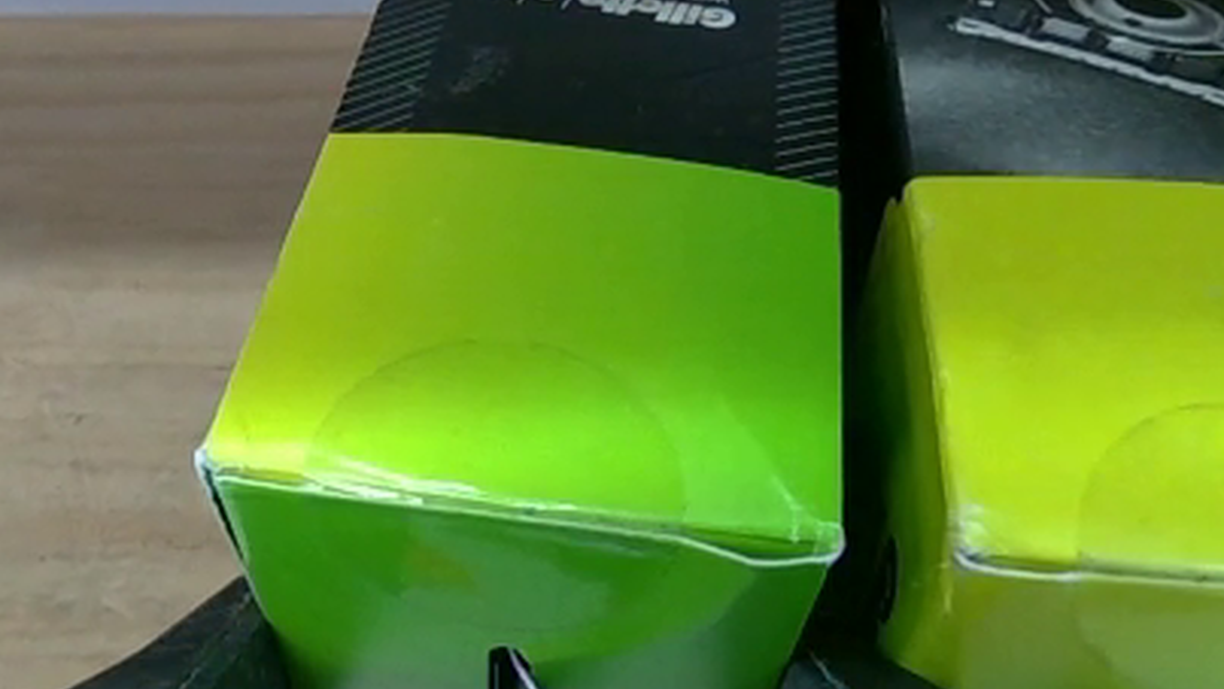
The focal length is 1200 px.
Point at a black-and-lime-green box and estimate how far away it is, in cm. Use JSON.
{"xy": [533, 408], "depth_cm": 9.9}
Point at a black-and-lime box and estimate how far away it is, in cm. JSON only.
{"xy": [1179, 350], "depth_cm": 10.2}
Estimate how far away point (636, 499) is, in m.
0.094
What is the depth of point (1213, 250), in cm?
10.9
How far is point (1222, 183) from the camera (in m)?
0.115
